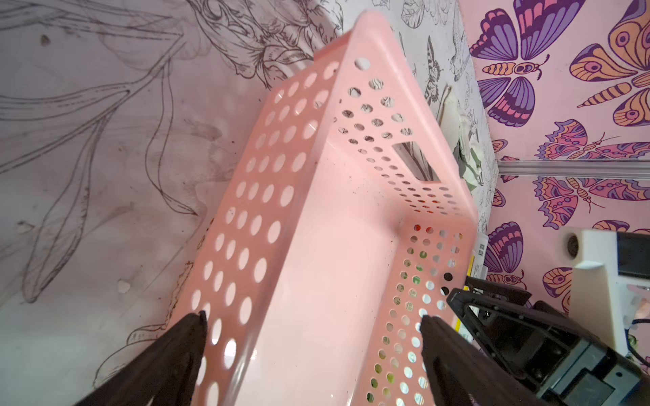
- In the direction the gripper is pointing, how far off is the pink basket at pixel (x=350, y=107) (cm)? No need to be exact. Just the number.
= 9
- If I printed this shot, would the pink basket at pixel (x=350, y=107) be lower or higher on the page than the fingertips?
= higher
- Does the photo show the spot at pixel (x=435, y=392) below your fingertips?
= yes
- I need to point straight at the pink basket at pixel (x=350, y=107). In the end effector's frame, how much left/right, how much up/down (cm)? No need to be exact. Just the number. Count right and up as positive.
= (2, 7)
